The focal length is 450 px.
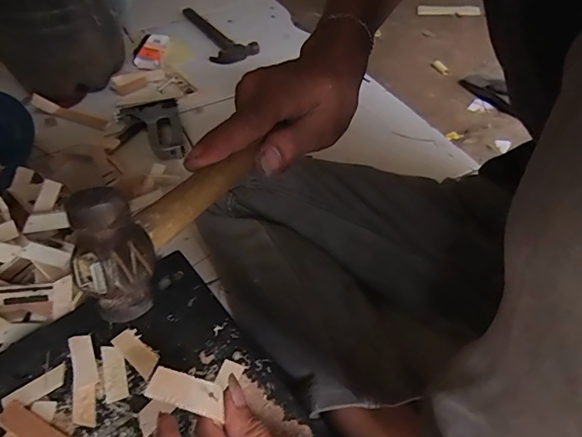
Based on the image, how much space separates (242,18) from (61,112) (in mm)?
517

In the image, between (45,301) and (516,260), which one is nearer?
(516,260)

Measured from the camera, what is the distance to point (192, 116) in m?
0.829

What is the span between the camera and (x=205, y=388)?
26.9 cm

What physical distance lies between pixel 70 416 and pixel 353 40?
36.9 centimetres

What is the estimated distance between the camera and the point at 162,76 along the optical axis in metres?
0.933

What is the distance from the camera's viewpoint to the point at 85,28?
2.581ft

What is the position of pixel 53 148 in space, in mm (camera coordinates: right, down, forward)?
(-416, -123, 778)

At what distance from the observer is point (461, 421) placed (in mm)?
278

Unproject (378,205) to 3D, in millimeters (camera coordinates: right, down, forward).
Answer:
(100, -16, 515)

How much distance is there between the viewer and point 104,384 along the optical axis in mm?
372

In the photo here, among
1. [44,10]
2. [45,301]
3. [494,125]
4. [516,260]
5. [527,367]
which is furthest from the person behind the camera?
[494,125]

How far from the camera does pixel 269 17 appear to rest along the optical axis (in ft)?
3.693

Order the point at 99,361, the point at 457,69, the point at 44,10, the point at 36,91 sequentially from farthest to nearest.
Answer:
the point at 457,69 → the point at 36,91 → the point at 44,10 → the point at 99,361

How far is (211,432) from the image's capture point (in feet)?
0.847

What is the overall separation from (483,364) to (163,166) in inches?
23.03

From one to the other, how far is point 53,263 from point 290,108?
0.334 m

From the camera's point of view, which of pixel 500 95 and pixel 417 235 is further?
pixel 500 95

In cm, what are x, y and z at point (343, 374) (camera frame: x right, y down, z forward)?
(4.7, 14.0, 40.4)

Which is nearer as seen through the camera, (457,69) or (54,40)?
(54,40)

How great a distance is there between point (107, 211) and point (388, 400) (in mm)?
318

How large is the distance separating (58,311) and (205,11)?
0.985 meters

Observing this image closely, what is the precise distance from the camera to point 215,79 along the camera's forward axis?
93.4cm
